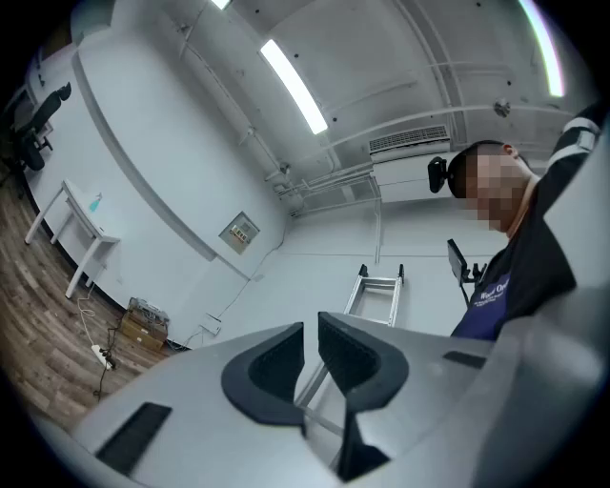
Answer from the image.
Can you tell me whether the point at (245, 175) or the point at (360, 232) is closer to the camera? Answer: point at (360, 232)
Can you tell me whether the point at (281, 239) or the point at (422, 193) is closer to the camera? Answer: point at (422, 193)
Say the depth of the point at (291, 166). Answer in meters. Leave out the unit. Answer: 2.06
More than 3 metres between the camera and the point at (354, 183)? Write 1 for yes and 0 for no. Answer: 0
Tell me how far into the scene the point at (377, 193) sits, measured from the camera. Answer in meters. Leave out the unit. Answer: 2.00
